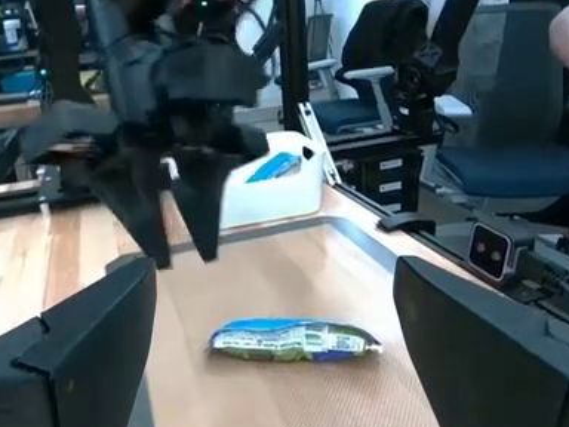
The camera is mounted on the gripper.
Is the spot at (62,209) or the spot at (18,297) the nearer one?
1: the spot at (18,297)
2: the spot at (62,209)
1
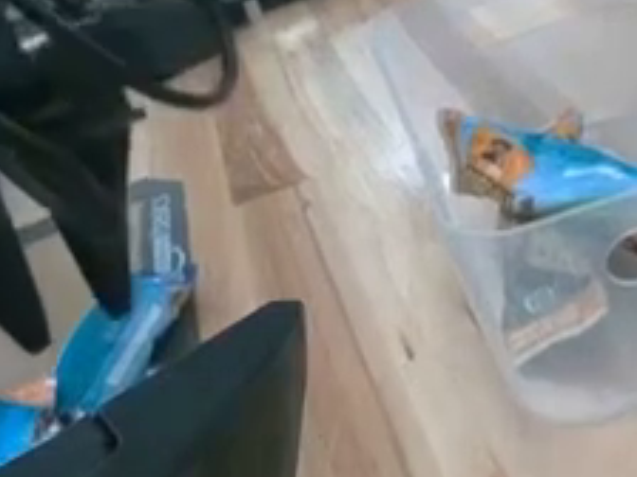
Is the spot at (513,166) or the spot at (234,410) the nearer one?
1: the spot at (234,410)
2: the spot at (513,166)
1
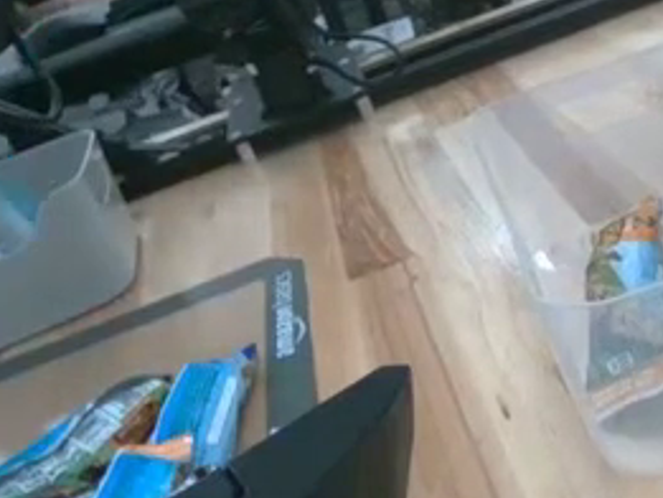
Is the spot at (8,110) or the spot at (605,158) the nearer one?
1: the spot at (8,110)
2: the spot at (605,158)
2
